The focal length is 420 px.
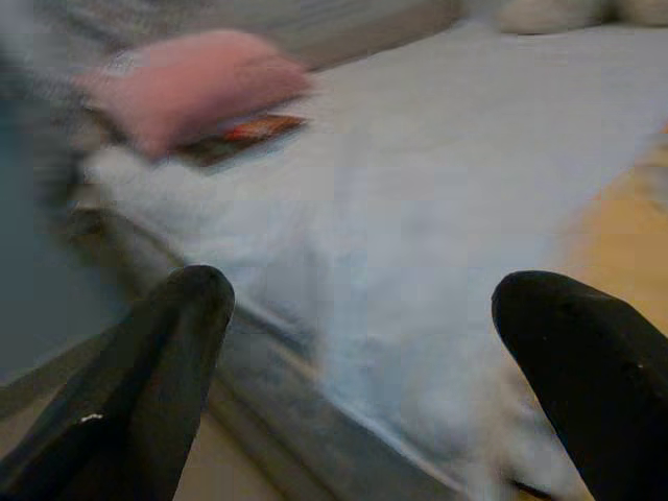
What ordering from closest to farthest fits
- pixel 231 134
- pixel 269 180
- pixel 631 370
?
pixel 631 370 < pixel 269 180 < pixel 231 134

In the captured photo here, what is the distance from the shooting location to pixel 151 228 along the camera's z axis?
64.5cm

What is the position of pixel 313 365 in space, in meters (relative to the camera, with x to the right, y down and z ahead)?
(-0.017, 0.102, 0.364)

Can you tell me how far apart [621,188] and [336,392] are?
295 mm

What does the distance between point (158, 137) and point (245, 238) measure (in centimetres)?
35.6

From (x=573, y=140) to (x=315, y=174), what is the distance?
1.060ft

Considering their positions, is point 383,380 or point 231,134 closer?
point 383,380

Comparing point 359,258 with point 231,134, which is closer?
point 359,258

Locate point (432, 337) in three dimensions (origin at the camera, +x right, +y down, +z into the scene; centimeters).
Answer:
(7.4, 6.8, 31.7)

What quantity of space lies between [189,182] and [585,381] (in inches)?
25.20

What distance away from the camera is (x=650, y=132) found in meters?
0.50

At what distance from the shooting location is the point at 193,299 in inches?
3.27

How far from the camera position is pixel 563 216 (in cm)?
38.6

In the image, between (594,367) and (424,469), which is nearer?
(594,367)

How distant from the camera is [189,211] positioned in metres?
0.59

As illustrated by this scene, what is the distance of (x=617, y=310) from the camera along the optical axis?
0.241 feet

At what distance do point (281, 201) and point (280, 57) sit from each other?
47.2 cm

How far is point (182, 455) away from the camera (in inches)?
2.86

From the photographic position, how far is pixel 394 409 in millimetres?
305

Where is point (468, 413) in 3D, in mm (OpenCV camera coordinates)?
(89, 110, 278)

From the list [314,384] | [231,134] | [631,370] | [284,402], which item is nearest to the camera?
[631,370]

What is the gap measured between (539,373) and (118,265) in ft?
3.52

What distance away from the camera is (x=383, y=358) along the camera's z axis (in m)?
0.32
